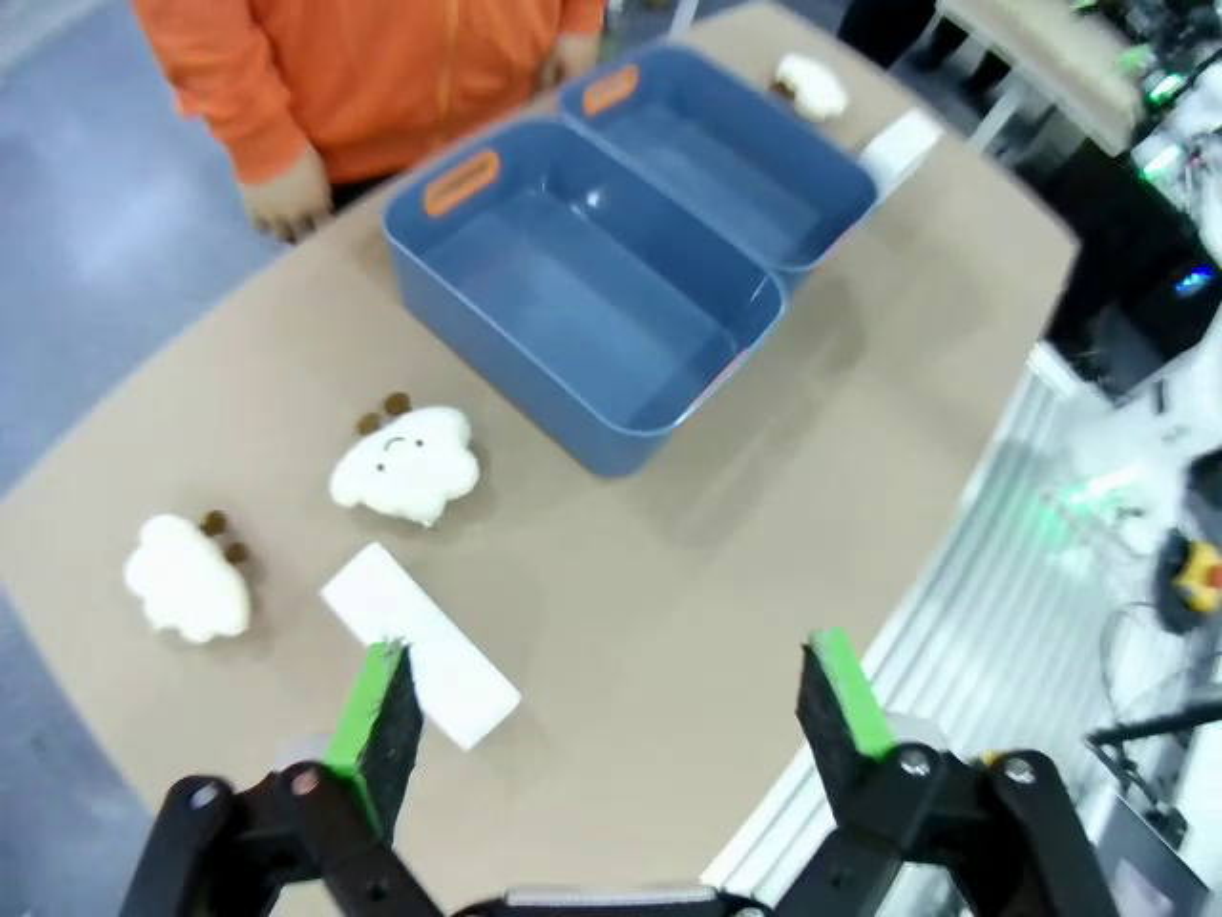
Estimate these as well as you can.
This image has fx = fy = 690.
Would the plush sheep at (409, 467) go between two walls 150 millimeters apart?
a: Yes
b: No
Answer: a
